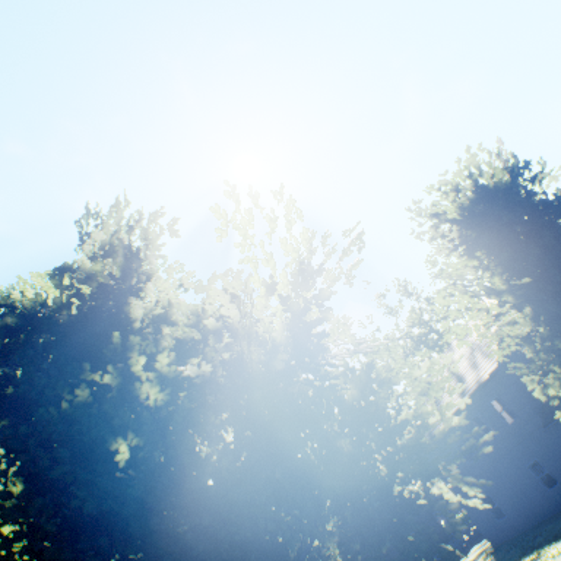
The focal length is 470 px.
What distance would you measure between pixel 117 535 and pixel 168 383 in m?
1.32

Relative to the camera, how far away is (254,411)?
3302mm

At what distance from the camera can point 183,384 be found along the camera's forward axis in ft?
15.5

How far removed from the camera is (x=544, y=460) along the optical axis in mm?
22880

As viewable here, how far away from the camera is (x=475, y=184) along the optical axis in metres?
7.65

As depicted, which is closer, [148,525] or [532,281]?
[148,525]

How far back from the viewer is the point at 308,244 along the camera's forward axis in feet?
14.6

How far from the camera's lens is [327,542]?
319 cm

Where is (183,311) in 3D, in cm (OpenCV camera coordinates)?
(-105, 35, 522)

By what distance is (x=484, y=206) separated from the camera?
784 cm

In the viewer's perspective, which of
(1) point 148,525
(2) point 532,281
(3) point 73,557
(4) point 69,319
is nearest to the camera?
(3) point 73,557

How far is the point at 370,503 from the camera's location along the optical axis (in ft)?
11.0

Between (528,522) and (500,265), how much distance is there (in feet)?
78.0

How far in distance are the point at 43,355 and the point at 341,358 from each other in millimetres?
2656

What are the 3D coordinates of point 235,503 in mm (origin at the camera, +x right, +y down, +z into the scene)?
(-297, 1542, 3244)

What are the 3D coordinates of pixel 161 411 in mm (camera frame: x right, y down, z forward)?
(-1133, 1267, 4601)

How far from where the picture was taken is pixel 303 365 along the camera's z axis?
3815mm

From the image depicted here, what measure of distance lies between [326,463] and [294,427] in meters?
0.52

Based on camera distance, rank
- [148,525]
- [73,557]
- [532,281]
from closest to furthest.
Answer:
[73,557] < [148,525] < [532,281]

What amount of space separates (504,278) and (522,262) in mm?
485

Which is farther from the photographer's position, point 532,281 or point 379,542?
point 532,281

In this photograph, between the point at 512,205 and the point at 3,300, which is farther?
the point at 512,205

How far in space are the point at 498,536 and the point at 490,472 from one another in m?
4.35
